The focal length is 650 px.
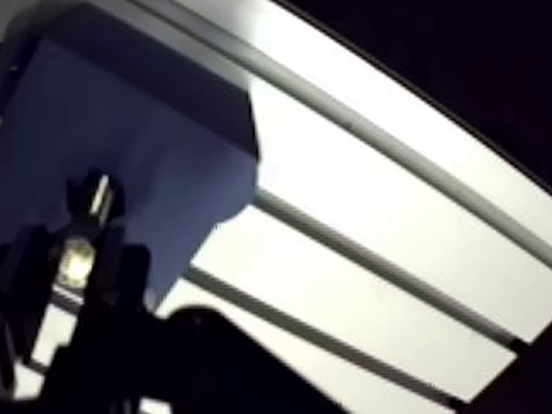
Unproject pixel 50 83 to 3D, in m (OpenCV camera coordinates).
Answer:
(-0.065, -0.036, 0.179)

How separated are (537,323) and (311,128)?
0.167 metres

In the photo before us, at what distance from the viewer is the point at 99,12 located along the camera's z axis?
0.759 feet

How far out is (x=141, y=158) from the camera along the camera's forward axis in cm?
19.1

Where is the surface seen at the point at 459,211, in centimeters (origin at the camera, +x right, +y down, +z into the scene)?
(8.4, 0.2, 28.9)

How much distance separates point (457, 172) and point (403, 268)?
2.09 inches

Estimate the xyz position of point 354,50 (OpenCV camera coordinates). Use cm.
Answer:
(3.3, -6.3, 25.9)

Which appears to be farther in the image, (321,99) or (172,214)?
(321,99)

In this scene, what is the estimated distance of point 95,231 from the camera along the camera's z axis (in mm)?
176

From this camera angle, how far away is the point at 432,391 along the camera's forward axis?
352 mm

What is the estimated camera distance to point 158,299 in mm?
213

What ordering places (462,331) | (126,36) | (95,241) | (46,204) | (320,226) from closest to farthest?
(95,241), (46,204), (126,36), (320,226), (462,331)

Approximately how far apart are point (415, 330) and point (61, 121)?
0.690ft

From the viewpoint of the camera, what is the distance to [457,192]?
0.293 m

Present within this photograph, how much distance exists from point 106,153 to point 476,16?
97.3 cm

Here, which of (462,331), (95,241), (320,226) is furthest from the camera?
(462,331)

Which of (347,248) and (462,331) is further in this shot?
(462,331)

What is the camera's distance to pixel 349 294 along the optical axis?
30.8cm

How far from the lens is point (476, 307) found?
316 mm

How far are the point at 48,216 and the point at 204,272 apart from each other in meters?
0.119

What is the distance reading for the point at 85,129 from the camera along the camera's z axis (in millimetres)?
187

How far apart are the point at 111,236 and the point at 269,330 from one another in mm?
165
